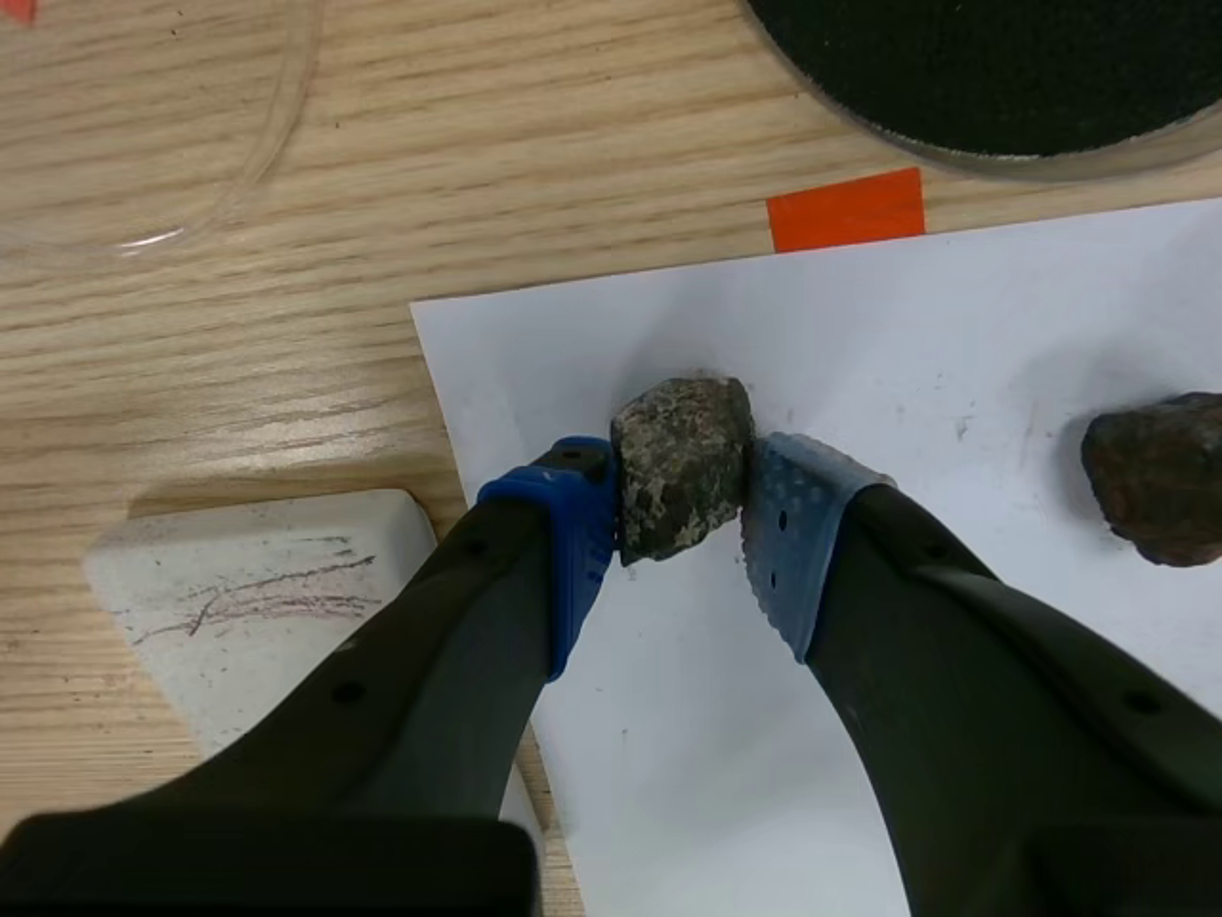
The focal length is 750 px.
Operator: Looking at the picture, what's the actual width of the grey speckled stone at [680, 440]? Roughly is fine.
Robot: Approximately 2 centimeters.
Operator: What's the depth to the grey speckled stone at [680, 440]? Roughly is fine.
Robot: Approximately 12 centimeters.
